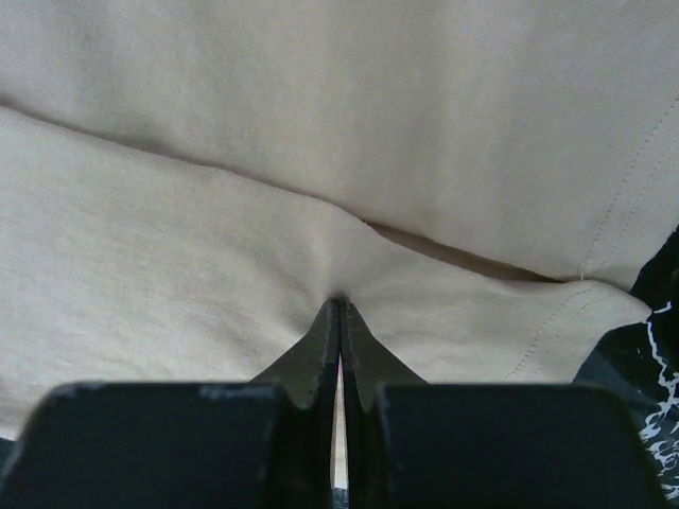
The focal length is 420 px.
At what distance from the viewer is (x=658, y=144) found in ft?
0.429

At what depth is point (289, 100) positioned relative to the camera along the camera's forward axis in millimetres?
125

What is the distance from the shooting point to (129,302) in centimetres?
15.6

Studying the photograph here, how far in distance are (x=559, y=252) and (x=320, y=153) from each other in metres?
0.092

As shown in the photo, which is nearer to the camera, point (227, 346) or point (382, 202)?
point (382, 202)

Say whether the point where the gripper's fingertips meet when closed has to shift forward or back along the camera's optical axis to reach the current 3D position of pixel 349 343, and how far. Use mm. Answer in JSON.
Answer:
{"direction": "back", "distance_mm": 44}

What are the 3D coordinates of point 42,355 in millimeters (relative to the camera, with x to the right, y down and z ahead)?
(-125, 40, 170)

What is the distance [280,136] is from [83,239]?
7.9 centimetres

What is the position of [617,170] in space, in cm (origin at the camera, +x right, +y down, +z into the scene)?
(9.0, -2.9, 13.5)

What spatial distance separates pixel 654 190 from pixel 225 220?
0.144 metres

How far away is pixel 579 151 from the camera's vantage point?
13.3 centimetres

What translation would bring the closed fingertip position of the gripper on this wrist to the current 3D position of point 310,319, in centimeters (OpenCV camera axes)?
(-1.1, 0.4, 0.9)

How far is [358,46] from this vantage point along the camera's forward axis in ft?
0.388

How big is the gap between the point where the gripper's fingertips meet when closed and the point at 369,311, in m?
0.013

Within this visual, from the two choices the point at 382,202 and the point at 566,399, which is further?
the point at 382,202

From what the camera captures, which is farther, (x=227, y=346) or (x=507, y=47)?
(x=227, y=346)

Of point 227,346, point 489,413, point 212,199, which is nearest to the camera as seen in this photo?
point 489,413

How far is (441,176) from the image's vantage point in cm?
13.7

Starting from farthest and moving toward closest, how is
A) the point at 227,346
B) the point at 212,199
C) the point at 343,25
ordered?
the point at 227,346, the point at 212,199, the point at 343,25

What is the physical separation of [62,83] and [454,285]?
142mm

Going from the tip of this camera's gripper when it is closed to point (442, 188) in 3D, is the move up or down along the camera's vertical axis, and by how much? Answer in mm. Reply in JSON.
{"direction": "up", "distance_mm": 43}

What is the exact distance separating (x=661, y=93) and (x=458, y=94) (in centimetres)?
6.1

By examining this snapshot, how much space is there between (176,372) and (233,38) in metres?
0.128

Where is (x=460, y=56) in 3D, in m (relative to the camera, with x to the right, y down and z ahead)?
(0.034, -0.059, 0.121)

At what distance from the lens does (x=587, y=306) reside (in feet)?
0.511

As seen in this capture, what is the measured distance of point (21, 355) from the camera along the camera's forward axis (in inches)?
6.70

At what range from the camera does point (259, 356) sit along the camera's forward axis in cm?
16.6
